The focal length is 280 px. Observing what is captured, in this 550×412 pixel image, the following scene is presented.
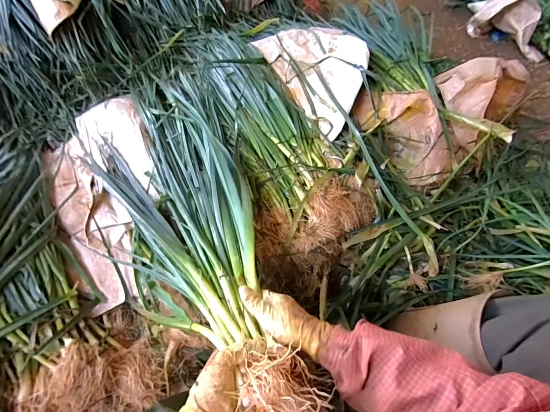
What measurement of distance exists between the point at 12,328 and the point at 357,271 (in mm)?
705

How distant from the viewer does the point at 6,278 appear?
0.554 m

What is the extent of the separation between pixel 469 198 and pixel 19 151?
46.96 inches

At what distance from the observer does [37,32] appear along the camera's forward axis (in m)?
0.876

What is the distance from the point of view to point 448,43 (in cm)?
120.7

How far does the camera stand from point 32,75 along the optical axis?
851 millimetres

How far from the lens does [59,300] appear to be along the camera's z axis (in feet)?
1.859

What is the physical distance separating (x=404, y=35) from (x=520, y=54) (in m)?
0.631

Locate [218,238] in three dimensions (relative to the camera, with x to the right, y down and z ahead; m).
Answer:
(-0.098, 0.057, 0.495)

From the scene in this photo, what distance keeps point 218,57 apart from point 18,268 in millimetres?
717

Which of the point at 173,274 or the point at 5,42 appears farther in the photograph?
the point at 5,42

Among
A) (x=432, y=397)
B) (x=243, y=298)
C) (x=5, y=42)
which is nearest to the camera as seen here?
(x=432, y=397)

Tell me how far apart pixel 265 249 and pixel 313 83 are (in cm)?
46.4

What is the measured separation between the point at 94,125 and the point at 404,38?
0.971 m

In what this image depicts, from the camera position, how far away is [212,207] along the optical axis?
538 mm

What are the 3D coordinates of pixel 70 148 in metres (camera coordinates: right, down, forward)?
(-0.566, -0.161, 0.783)

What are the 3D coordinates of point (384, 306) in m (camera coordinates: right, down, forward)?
(0.254, 0.233, 0.657)

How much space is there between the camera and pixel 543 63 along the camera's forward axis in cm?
111.7

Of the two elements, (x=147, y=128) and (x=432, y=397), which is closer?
(x=432, y=397)

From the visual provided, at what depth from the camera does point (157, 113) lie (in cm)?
76.1

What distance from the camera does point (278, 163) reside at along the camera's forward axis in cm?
65.1

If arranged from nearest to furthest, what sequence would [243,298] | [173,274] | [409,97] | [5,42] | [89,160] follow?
[243,298] < [173,274] < [409,97] < [89,160] < [5,42]

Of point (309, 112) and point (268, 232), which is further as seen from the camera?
point (309, 112)
